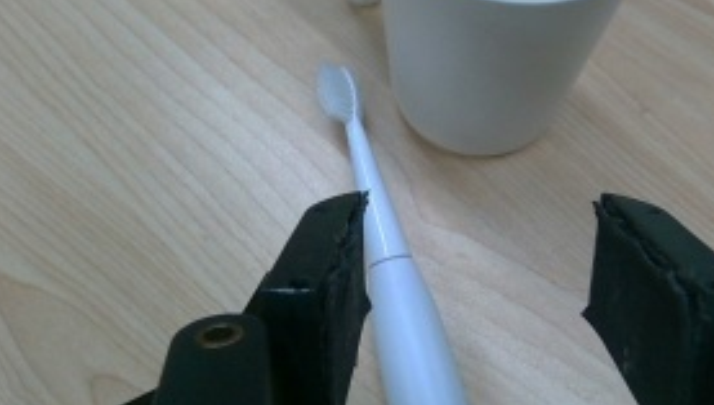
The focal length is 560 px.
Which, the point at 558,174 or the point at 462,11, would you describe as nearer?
the point at 462,11

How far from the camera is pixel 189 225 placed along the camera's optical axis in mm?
219

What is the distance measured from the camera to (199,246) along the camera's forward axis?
216mm

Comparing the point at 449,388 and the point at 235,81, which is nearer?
the point at 449,388

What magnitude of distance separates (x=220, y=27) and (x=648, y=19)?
18.6 cm

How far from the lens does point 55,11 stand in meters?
0.260

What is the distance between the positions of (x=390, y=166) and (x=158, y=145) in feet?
0.301

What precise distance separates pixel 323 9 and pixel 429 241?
0.374ft

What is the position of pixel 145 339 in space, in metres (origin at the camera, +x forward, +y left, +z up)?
(0.205, 0.072, -0.047)

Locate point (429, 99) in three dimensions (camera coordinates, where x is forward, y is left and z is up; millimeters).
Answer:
(187, -25, 35)

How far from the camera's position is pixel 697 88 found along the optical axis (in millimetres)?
217

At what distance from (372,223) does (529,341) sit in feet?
0.227

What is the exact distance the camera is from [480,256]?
203mm

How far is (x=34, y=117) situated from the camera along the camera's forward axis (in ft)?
0.793

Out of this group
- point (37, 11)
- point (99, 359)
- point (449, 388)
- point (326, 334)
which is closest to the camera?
point (326, 334)

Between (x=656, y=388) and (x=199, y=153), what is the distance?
7.55 inches

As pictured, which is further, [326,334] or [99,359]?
[99,359]

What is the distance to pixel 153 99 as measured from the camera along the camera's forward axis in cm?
24.0

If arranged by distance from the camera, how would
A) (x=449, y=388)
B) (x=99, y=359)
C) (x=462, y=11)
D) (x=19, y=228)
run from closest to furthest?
(x=462, y=11) → (x=449, y=388) → (x=99, y=359) → (x=19, y=228)

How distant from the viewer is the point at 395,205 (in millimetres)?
213

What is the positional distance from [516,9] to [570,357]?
0.401ft

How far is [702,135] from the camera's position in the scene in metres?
0.210

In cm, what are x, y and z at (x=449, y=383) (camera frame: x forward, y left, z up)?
(17.2, -2.9, -5.6)
